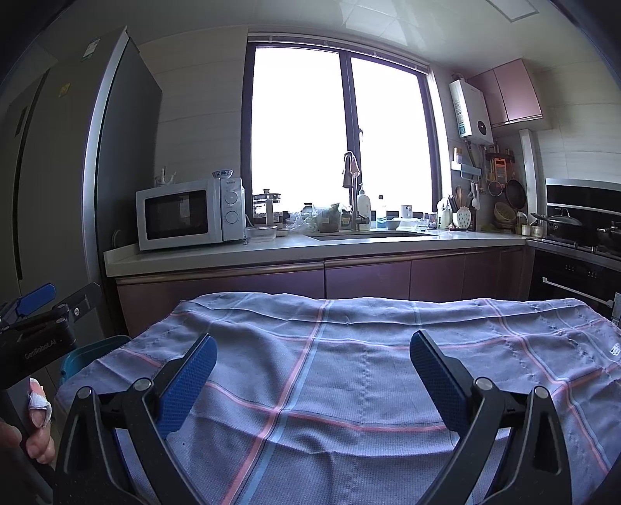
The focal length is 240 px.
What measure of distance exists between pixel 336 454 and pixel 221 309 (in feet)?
1.166

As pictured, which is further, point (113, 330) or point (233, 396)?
point (113, 330)

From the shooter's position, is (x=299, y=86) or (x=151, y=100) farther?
(x=299, y=86)

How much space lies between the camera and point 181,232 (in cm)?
82.5

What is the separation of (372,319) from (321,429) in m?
0.236

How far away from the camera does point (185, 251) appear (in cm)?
77.0

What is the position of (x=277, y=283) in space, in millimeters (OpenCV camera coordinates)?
(-108, 47, 741)

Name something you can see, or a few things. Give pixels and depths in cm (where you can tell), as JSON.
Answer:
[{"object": "big window", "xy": [338, 132]}, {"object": "tabletop", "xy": [311, 389], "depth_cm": 23.8}, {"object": "teal bin", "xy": [91, 356]}]

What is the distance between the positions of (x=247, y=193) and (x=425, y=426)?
4.246ft

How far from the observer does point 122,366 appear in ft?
0.773

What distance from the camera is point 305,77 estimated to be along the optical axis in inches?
48.65

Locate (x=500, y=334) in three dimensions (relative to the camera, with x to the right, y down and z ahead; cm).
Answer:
(30.5, 10.6, 28.6)

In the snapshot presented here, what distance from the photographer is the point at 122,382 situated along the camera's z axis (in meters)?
0.206

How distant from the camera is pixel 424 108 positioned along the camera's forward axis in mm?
1478

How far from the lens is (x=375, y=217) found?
4.514ft

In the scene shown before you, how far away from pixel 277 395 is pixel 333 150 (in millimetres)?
1478

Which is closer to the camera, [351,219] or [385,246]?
[385,246]

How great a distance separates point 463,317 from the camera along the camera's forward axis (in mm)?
356
